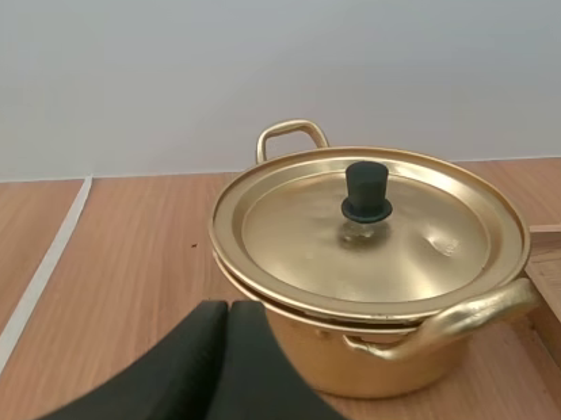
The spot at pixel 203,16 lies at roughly 42.1 centimeters from the camera.
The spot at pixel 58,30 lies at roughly 42.0 centimeters from the camera.
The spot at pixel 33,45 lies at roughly 42.7 centimeters from the camera.
